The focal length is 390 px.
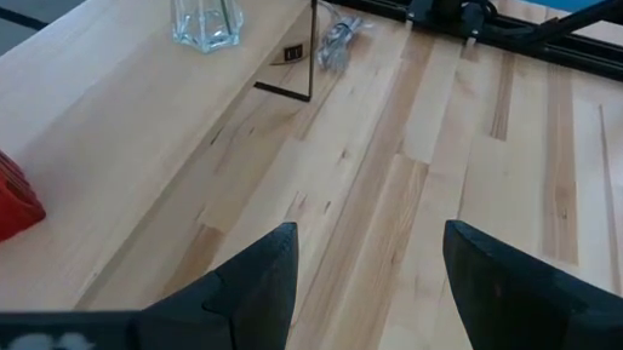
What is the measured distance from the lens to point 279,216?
0.423 meters

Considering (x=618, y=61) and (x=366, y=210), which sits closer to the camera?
(x=366, y=210)

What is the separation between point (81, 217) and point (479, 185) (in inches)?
15.69

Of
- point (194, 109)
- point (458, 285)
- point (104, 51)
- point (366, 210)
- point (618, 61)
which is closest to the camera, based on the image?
point (458, 285)

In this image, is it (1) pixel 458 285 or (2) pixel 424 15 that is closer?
(1) pixel 458 285

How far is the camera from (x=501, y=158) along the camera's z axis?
48.4 cm

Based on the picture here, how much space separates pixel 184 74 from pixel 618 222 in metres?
0.492

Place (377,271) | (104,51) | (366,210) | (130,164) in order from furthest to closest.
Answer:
(366,210), (377,271), (104,51), (130,164)

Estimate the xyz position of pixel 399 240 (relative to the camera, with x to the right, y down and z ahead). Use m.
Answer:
(0.093, 0.069, 0.409)

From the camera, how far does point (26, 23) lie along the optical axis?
2.061m

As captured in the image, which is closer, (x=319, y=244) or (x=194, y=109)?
(x=194, y=109)

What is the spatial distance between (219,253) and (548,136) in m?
0.447

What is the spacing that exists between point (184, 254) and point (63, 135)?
0.523 feet

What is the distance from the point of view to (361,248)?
0.402 meters

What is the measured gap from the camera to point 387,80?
568 millimetres

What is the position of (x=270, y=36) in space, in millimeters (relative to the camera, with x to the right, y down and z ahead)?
(-38, -129, 369)

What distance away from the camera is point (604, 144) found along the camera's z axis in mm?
504

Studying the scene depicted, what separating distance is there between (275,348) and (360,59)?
0.559m

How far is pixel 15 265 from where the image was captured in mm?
227

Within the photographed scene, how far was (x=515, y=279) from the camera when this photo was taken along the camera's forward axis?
6.9 centimetres

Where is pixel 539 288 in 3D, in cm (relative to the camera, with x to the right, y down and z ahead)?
(3.9, 1.9, 6.4)

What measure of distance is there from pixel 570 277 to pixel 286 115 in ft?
1.523

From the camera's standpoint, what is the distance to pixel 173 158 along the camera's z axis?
277mm
